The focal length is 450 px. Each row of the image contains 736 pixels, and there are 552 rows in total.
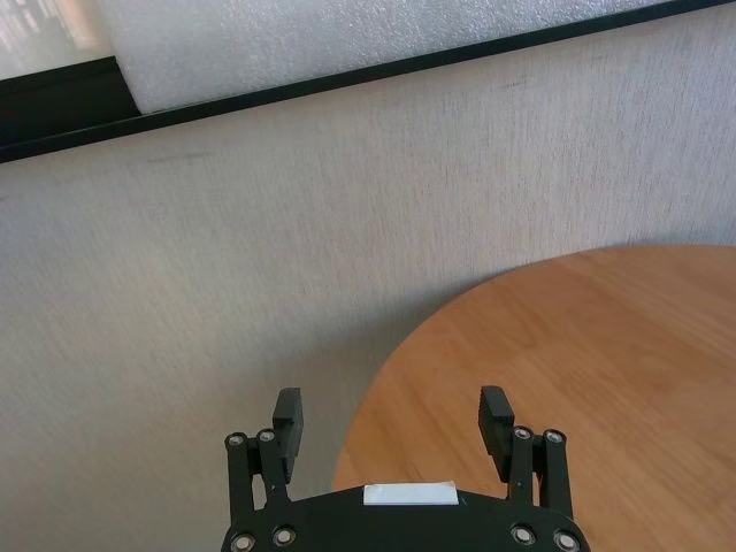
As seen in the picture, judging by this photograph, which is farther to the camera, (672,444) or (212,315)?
(212,315)

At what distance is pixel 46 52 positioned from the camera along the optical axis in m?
0.347

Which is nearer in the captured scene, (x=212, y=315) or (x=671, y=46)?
(x=671, y=46)

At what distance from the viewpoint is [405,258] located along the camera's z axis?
1.646 ft

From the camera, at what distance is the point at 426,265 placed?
0.510m

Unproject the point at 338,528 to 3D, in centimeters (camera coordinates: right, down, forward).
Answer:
(-0.5, 5.5, 9.9)

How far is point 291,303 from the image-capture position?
51.6 cm

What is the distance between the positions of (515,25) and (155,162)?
333 millimetres

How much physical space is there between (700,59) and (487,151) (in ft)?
0.693

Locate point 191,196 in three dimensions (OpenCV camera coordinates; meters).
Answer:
(-0.165, -0.081, 0.432)

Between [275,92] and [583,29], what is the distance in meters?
0.257

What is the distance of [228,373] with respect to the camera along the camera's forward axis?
1.844 ft

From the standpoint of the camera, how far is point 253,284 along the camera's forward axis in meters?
0.496

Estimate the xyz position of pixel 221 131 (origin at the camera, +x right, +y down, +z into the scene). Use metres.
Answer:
(-0.127, -0.133, 0.403)

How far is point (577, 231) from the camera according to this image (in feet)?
1.674

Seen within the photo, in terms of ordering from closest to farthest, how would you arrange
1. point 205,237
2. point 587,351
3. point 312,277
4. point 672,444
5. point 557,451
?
point 557,451, point 672,444, point 587,351, point 205,237, point 312,277

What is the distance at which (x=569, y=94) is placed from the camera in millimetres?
423

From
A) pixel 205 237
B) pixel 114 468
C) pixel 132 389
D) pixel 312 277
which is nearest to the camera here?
pixel 205 237

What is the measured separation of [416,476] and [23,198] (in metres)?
0.425

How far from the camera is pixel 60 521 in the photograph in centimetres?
68.5

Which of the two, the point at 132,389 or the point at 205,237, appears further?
the point at 132,389

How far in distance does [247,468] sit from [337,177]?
0.345 meters

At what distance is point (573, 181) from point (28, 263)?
0.566 m
